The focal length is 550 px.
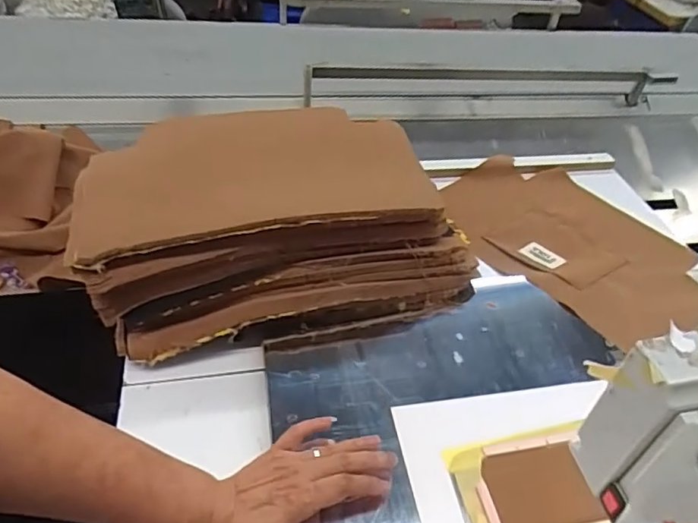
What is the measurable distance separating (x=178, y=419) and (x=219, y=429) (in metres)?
0.045

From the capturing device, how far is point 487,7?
162.4 centimetres

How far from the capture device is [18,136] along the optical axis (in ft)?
2.987

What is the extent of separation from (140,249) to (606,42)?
55.83 inches

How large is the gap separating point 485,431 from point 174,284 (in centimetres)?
36.1

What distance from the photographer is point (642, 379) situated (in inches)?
12.74

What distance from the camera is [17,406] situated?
376 millimetres

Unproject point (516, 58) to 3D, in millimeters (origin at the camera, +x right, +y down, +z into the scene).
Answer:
(461, -558, 1494)

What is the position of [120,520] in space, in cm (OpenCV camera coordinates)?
(-17.0, 19.3, 41.4)

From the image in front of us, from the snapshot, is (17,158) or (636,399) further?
(17,158)

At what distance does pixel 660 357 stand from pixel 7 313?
80.6cm

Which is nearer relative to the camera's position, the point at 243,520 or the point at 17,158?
the point at 243,520

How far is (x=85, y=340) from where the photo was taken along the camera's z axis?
31.63 inches

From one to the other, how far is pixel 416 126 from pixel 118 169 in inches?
25.95

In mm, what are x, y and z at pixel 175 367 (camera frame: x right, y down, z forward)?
(-190, 116, 610)

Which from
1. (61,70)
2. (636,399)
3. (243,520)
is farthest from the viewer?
(61,70)

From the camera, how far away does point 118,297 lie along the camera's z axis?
0.592 metres

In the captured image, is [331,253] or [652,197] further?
[652,197]

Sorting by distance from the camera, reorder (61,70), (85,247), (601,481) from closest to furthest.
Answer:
(601,481) → (85,247) → (61,70)

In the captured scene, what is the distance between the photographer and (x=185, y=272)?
592 millimetres

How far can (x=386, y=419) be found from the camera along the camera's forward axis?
56.3 centimetres

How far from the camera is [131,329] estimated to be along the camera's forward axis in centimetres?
59.9

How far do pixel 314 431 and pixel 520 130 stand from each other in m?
0.920
